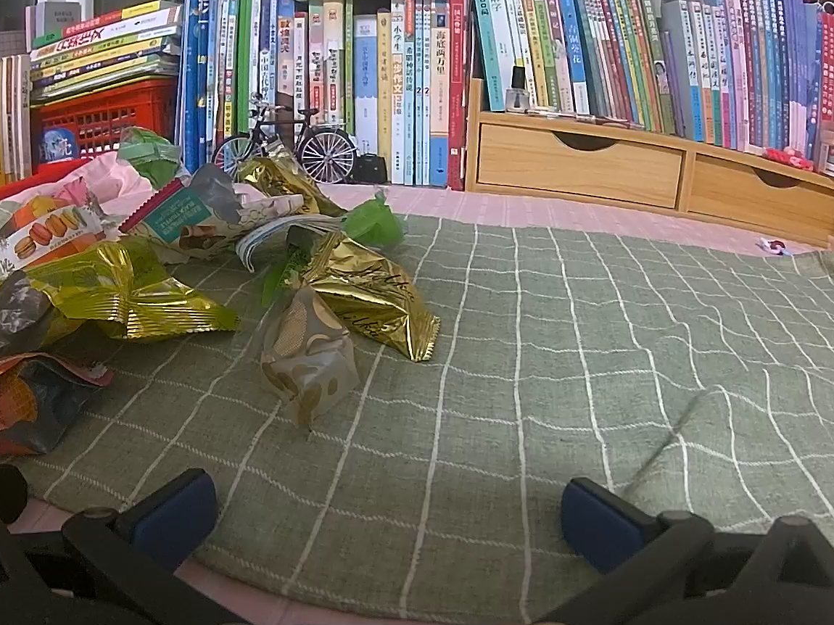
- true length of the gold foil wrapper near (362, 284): 6 cm
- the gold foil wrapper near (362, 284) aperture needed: 3 cm
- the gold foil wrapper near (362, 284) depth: 23 cm
